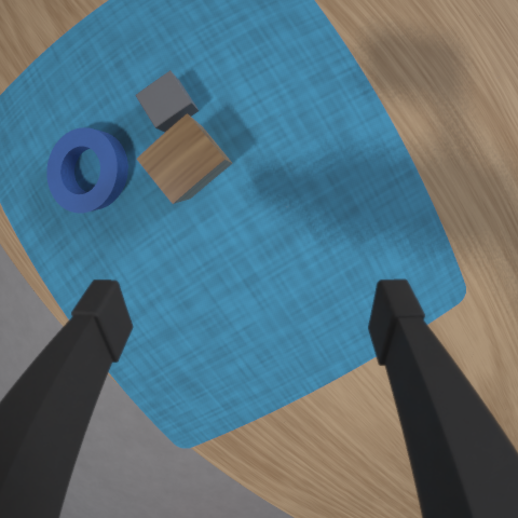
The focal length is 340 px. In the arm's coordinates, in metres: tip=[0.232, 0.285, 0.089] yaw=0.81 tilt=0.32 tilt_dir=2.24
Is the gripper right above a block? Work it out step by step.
Block: pixel (183, 160)
Going straight down, the gripper lands at: (254, 236)
Offset right in the picture ≈ -0.036 m
Offset up in the picture ≈ 0.049 m
Picture right, in the arm's axes = (cos(yaw), sin(yaw)) = (cos(0.81), sin(0.81)) = (0.689, 0.724)
Picture up, in the arm's axes = (-sin(yaw), cos(yaw)) = (-0.724, 0.689)
Move = offset right * picture right + offset up * picture up = -0.036 * (0.689, 0.724) + 0.049 * (-0.724, 0.689) = (-0.060, 0.008) m
New position = tip + move = (0.232, 0.285) + (-0.060, 0.008) = (0.172, 0.293) m
Distance to move = sqrt((-0.060)^2 + 0.008^2) = 0.061 m
Lined up (within 0.02 m)? 0.061 >= 0.02, so no
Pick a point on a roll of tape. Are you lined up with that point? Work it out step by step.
Roll of tape: pixel (66, 169)
Going straight down, the gripper lands at: (254, 236)
Offset right in the picture ≈ -0.131 m
Offset up in the picture ≈ 0.052 m
Picture right, in the arm's axes = (cos(yaw), sin(yaw)) = (cos(0.81), sin(0.81)) = (0.689, 0.724)
Picture up, in the arm's axes = (-sin(yaw), cos(yaw)) = (-0.724, 0.689)
Move = offset right * picture right + offset up * picture up = -0.131 * (0.689, 0.724) + 0.052 * (-0.724, 0.689) = (-0.128, -0.059) m
New position = tip + move = (0.232, 0.285) + (-0.128, -0.059) = (0.104, 0.226) m
Distance to move = sqrt((-0.128)^2 + (-0.059)^2) = 0.141 m
Lined up (within 0.02 m)? 0.141 >= 0.02, so no
